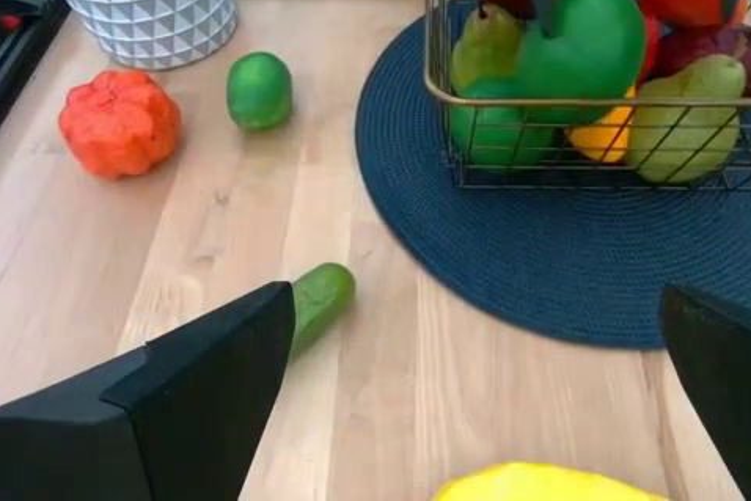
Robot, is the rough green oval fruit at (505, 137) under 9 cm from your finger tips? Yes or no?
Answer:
no
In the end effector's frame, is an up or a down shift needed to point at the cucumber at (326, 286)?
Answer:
down
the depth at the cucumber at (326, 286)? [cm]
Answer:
approximately 30.5 cm
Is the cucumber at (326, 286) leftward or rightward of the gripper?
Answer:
left
